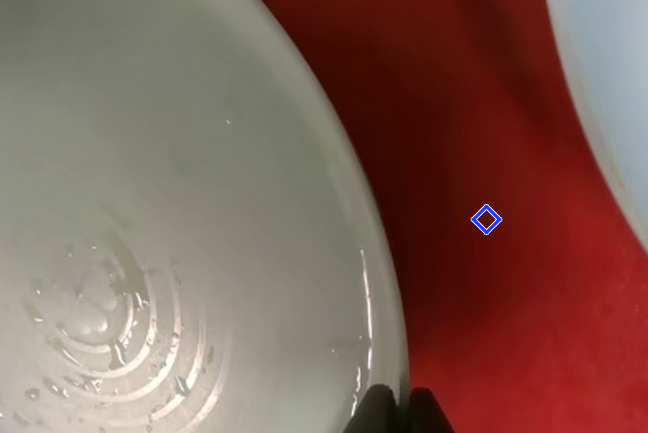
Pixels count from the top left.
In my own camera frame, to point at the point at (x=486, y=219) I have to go up.
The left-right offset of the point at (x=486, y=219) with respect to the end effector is 0.6 in right.
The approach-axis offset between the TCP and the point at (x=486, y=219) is 0.7 in.
